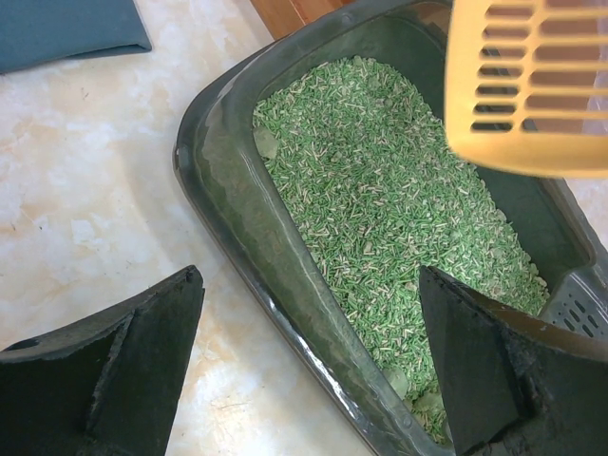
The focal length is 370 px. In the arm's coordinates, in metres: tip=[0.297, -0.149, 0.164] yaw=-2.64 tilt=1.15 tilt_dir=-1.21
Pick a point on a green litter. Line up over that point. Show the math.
Green litter: pixel (378, 197)
Spot straight below the gripper: (270, 292)
Gap right in the image ~ 0.095 m
Gap up in the image ~ 0.084 m
Image right, in the arm's axes = (cos(yaw), sin(yaw)) = (cos(-2.64), sin(-2.64)) = (-0.877, -0.481)
Image up, in the arm's axes = (-sin(yaw), cos(yaw)) = (0.481, -0.877)
Move = gap right * image right + gap up * image up = 0.095 * (-0.877, -0.481) + 0.084 * (0.481, -0.877) = (-0.043, -0.119) m
New position = tip + move = (0.297, -0.149) + (-0.043, -0.119) = (0.254, -0.268) m
Distance to move = sqrt((-0.043)**2 + (-0.119)**2) = 0.127 m
Already lined up (within 0.02 m)? 0.127 >= 0.02, so no
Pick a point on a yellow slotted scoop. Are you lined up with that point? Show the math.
Yellow slotted scoop: pixel (526, 71)
Spot straight below the gripper: (270, 292)
Gap right in the image ~ 0.094 m
Gap up in the image ~ 0.094 m
Image right, in the arm's axes = (cos(yaw), sin(yaw)) = (cos(-2.64), sin(-2.64)) = (-0.877, -0.481)
Image up, in the arm's axes = (-sin(yaw), cos(yaw)) = (0.481, -0.877)
Move = gap right * image right + gap up * image up = 0.094 * (-0.877, -0.481) + 0.094 * (0.481, -0.877) = (-0.037, -0.128) m
New position = tip + move = (0.297, -0.149) + (-0.037, -0.128) = (0.260, -0.277) m
Distance to move = sqrt((-0.037)**2 + (-0.128)**2) = 0.133 m
Lined up (within 0.02 m)? 0.133 >= 0.02, so no
